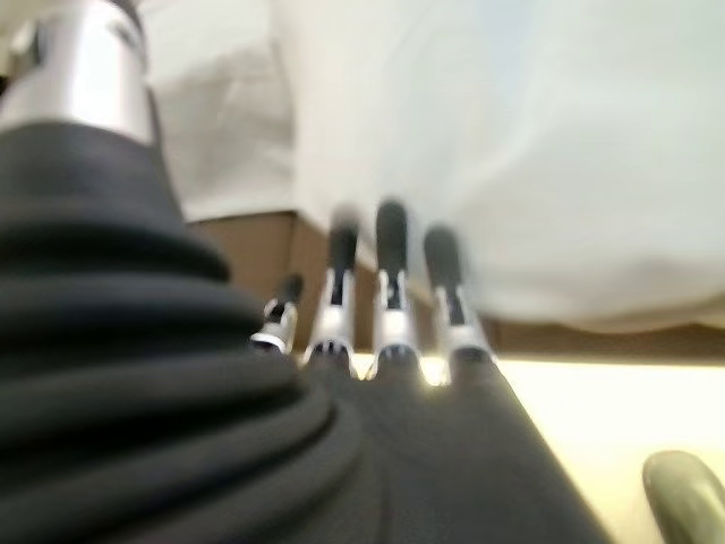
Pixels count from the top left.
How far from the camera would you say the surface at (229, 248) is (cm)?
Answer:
30.9 cm
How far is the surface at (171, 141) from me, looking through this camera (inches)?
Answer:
10.9 in
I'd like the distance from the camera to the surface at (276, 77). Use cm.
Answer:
22.0 cm
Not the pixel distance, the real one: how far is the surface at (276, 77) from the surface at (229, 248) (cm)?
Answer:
15.0 cm
